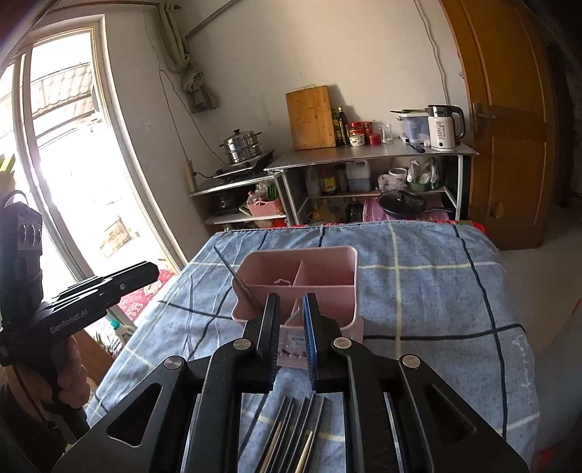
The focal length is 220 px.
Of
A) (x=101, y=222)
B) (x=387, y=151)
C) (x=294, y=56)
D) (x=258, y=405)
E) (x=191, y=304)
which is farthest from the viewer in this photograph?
(x=101, y=222)

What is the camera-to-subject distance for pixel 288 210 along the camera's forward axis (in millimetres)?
1389

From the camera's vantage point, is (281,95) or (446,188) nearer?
(446,188)

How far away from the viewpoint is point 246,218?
150.7 centimetres

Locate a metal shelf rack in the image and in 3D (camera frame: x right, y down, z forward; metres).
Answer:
(371,156), at (0.416, -0.441, 1.021)

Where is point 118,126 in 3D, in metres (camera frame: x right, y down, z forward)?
(-1.105, -0.757, 0.973)

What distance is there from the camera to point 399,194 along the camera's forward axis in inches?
46.53

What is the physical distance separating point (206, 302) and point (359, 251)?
346mm

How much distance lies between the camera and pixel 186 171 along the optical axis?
1439mm

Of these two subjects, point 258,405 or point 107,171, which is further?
point 107,171

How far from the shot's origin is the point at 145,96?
1.03 meters

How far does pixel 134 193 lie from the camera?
4.028 feet

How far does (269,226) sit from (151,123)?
4.003 ft

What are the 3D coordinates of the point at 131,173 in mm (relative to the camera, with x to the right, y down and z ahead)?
(-1027, -463, 1138)

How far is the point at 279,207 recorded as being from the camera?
1386mm

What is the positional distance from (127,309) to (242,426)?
6.581ft

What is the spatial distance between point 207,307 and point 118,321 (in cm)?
109.5

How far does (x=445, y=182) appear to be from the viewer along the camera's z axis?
1209 mm
